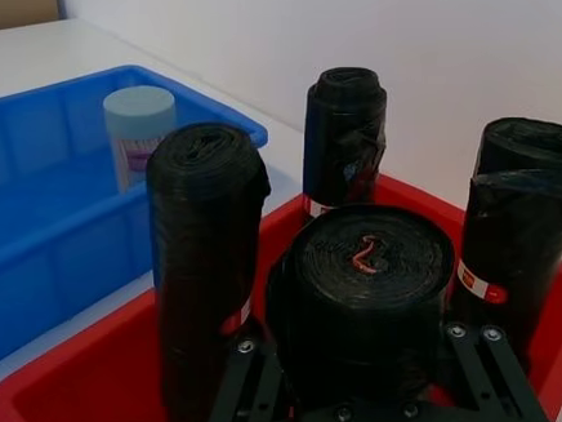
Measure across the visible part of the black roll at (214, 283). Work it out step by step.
Physical size ≈ 3.7 cm
Opposite edges: (156, 287), (253, 281)
Size in the image = √((253 − 156)² + (287 − 281)²) = 97 px
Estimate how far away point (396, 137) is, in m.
0.45
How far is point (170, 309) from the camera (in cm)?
19.4
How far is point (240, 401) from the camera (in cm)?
11.7
